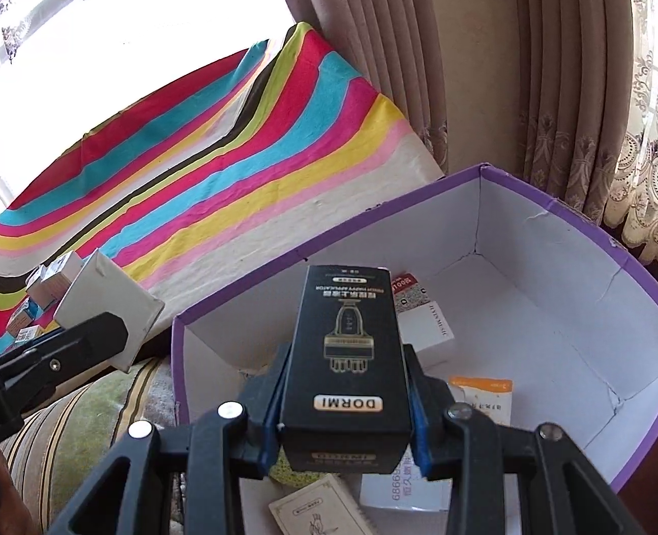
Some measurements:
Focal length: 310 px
<question>Which of the point at <227, 185> and the black DORMI box at pixel <346, 354> is the camera farther from?
A. the black DORMI box at pixel <346, 354>
B. the point at <227, 185></question>
<answer>B</answer>
<question>Estimate the distance that separates the black DORMI box at pixel <346, 354> and the point at <446, 365>.
A. 27.1 centimeters
B. 38.5 centimeters
C. 19.0 centimeters
D. 54.8 centimeters</question>
<answer>C</answer>
<question>Is the point at <108, 287> more distant from the camera than 18 centimeters?
A. Yes
B. No</question>
<answer>B</answer>
<question>depth from camera for the point at <255, 242>
A. 49.3 centimeters
B. 26.6 centimeters</question>
<answer>B</answer>
